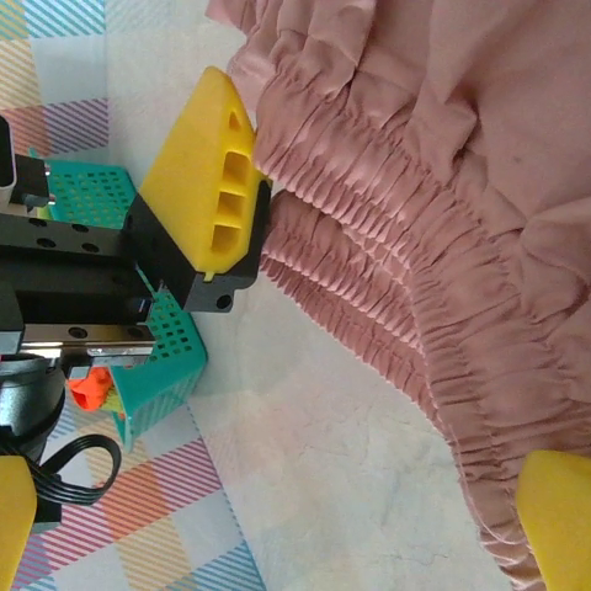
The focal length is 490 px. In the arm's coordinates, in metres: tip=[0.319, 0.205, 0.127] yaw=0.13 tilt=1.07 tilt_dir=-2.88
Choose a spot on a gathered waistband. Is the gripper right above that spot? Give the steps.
Gathered waistband: pixel (468, 186)
Where the gripper would land: (489, 374)
Offset right in the picture ≈ -0.032 m
Offset up in the picture ≈ 0.033 m
Picture right, in the arm's axes = (cos(yaw), sin(yaw)) = (cos(0.13), sin(0.13)) = (0.992, 0.130)
Picture up, in the arm's axes = (-sin(yaw), cos(yaw)) = (-0.130, 0.992)
Move = offset right * picture right + offset up * picture up = -0.032 * (0.992, 0.130) + 0.033 * (-0.130, 0.992) = (-0.036, 0.029) m
New position = tip + move = (0.319, 0.205) + (-0.036, 0.029) = (0.283, 0.234) m
Distance to move = sqrt((-0.036)^2 + 0.029^2) = 0.046 m
Lined up (within 0.02 m)? 0.046 >= 0.02, so no
